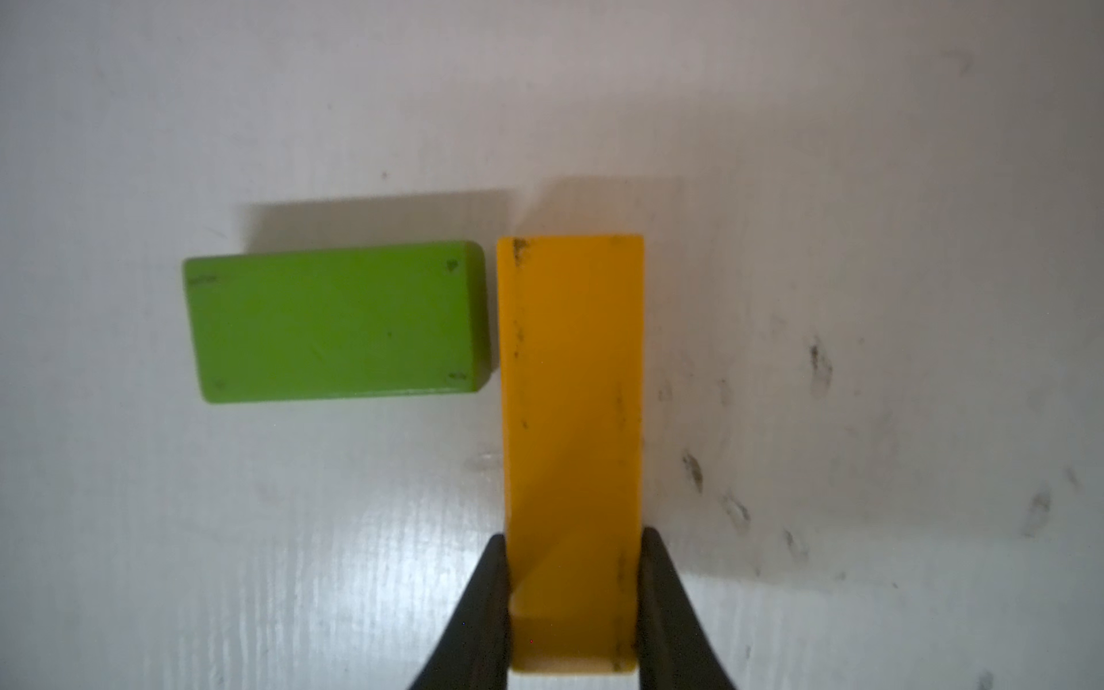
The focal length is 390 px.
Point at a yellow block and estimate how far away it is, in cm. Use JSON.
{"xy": [584, 437], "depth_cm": 7.6}
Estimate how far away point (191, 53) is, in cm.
8.4
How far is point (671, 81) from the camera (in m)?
0.09
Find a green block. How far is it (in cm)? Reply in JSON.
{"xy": [339, 322], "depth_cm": 7.6}
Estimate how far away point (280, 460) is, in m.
0.10
